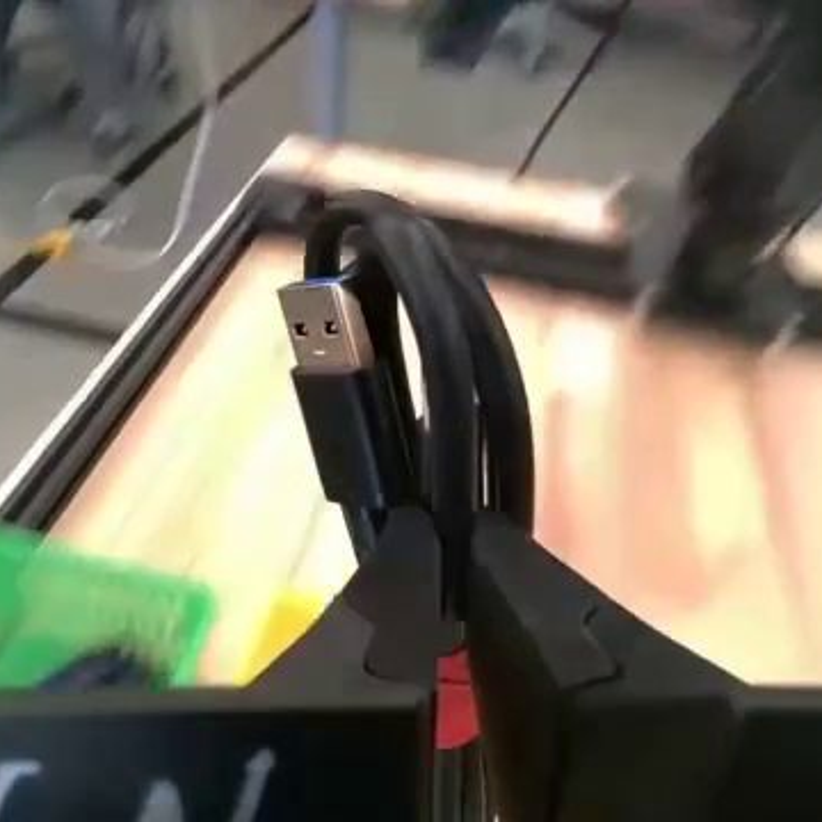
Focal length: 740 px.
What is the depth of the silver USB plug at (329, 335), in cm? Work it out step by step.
True size ≈ 1.4 cm
Endpoints: (315, 281), (338, 371)
Size in the image = √((338 - 315)² + (371 - 281)²) = 93 px
Depth = focal length × true size / size in the image = 740 × 1.4 / 93 = 11.1 cm
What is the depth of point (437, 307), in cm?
9.8
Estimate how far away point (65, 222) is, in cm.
218.6
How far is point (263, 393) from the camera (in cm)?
47.1
